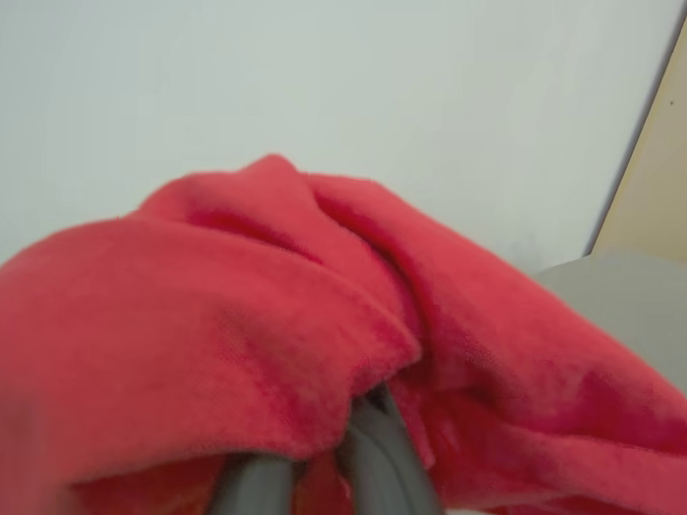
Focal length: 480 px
For the spot at pixel [298, 27] and the spot at pixel [81, 92], how much farther from the camera is the first? Use a full sentence.
With the spot at pixel [81, 92] set to zero depth, the spot at pixel [298, 27] sits at 16.1 cm.
Is it the case that the spot at pixel [534, 61] is closer to the camera than the spot at pixel [157, 125]? True or false?
False.
What's the as-the-crow-flies distance from the spot at pixel [439, 191] to the spot at pixel [298, 27]? Use a full sentence.
A string stretched from the spot at pixel [439, 191] to the spot at pixel [298, 27] would measure 48.6 cm.
Measure how far the spot at pixel [534, 61] and the spot at pixel [81, 92] are from each other. Use a full sentence.
In the real scene, the spot at pixel [534, 61] and the spot at pixel [81, 92] are separated by 94.2 cm, point to point.
What's the camera's distance to the spot at pixel [513, 87]? Use a full sentence.
In camera coordinates, the spot at pixel [513, 87] has a depth of 108.8 cm.
